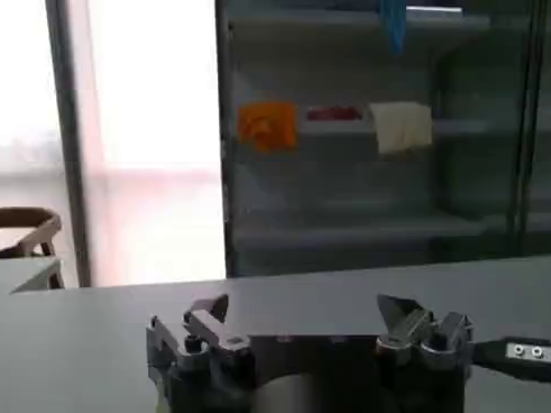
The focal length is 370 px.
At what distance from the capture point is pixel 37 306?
0.58 meters

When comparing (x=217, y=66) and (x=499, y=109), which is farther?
(x=217, y=66)

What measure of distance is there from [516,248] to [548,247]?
1.671 feet

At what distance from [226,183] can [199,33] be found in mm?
692

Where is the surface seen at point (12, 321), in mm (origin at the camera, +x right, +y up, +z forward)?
(-376, -165, 529)

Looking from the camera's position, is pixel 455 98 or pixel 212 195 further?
pixel 212 195

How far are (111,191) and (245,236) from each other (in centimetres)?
86.3

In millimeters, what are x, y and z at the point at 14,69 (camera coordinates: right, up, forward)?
(-1154, 607, 1649)

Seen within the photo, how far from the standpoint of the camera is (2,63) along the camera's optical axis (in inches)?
64.62

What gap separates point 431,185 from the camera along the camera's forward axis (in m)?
1.66

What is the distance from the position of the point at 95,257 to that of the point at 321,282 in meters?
1.49

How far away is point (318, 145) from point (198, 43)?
0.71 m

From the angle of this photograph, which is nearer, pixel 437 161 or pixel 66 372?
pixel 66 372

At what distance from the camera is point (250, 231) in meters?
1.29

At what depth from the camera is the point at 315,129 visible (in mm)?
1234

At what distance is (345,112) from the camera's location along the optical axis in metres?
1.35

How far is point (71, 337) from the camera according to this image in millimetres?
482

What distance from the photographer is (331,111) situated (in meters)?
1.36

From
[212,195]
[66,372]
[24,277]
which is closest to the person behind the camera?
[66,372]

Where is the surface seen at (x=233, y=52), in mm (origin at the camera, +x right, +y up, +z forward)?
(-167, 621, 1498)

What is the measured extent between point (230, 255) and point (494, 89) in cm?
117.1

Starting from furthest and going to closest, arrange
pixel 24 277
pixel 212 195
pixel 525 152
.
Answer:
pixel 212 195 > pixel 525 152 > pixel 24 277

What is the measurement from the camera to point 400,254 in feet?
5.47
